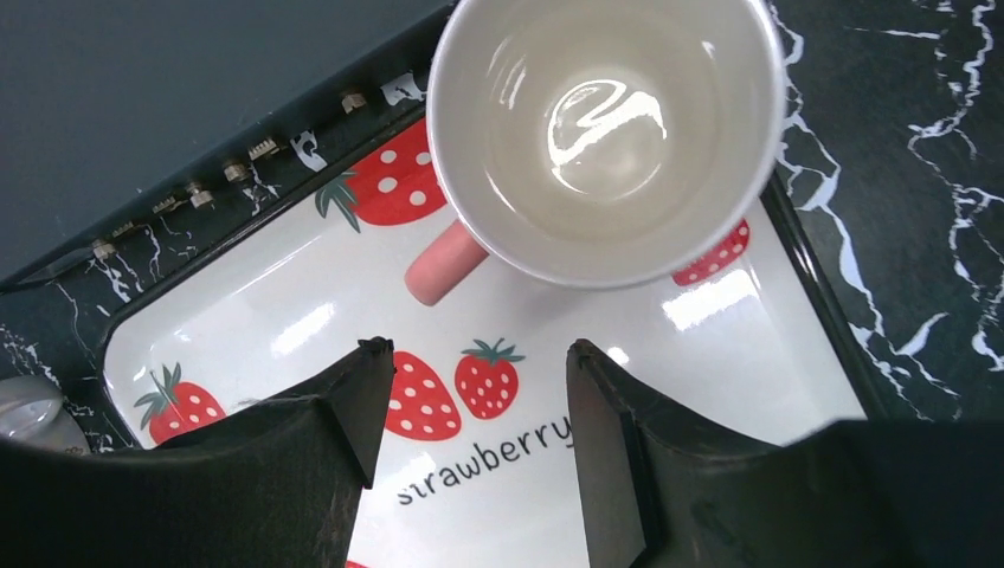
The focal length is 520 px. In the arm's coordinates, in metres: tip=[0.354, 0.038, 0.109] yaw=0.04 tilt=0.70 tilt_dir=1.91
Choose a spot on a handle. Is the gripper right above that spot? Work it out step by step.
Handle: at (448, 260)
Where the gripper would land: (530, 287)
Gap right in the picture ≈ -0.009 m
Gap up in the picture ≈ 0.025 m
Picture right, in the arm's axes = (cos(yaw), sin(yaw)) = (cos(0.04), sin(0.04)) = (0.999, 0.040)
Picture up, in the arm's axes = (-sin(yaw), cos(yaw)) = (-0.040, 0.999)
Move = gap right × picture right + gap up × picture up = -0.009 × (0.999, 0.040) + 0.025 × (-0.040, 0.999) = (-0.010, 0.025) m
Target = tip + move = (0.354, 0.038) + (-0.010, 0.025) = (0.344, 0.063) m
Length of the move = √((-0.010)² + 0.025²) = 0.027 m
Lined up (within 0.02 m)? 0.027 ≥ 0.02, so no
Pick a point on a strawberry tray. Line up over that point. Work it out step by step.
Strawberry tray: at (249, 322)
Where the gripper would land: (530, 287)
Gap right in the picture ≈ -0.151 m
Gap up in the picture ≈ -0.025 m
Picture right, in the arm's axes = (cos(yaw), sin(yaw)) = (cos(0.04), sin(0.04)) = (0.999, 0.040)
Picture up, in the arm's axes = (-sin(yaw), cos(yaw)) = (-0.040, 0.999)
Move = gap right × picture right + gap up × picture up = -0.151 × (0.999, 0.040) + (-0.025) × (-0.040, 0.999) = (-0.150, -0.031) m
Target = tip + move = (0.354, 0.038) + (-0.150, -0.031) = (0.204, 0.007) m
Length of the move = √((-0.150)² + (-0.031)²) = 0.153 m
Lined up before the move (within 0.02 m)? 0.153 ≥ 0.02, so no
